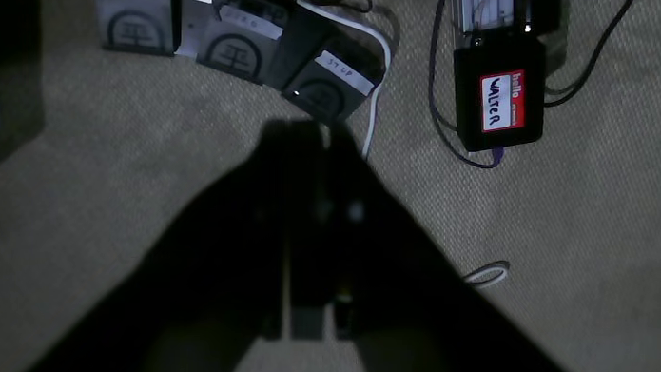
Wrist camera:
Of the two, the spot at pixel x=514, y=209 and the spot at pixel x=385, y=67, the farther is the spot at pixel x=514, y=209.
Of the two, the spot at pixel x=467, y=214 and the spot at pixel x=49, y=82, the farther is the spot at pixel x=467, y=214.
Of the two, the spot at pixel x=63, y=240 and the spot at pixel x=161, y=18, the farther is the spot at pixel x=63, y=240.
